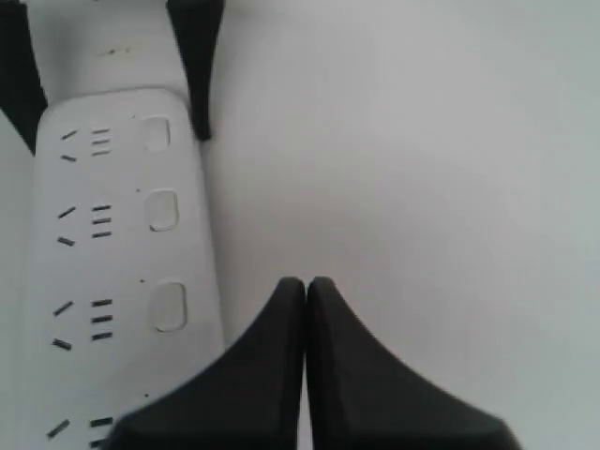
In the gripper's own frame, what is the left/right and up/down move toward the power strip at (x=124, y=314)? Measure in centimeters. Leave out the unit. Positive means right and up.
[-6.7, -2.6]
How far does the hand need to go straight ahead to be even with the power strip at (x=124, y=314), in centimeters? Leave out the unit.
5.0
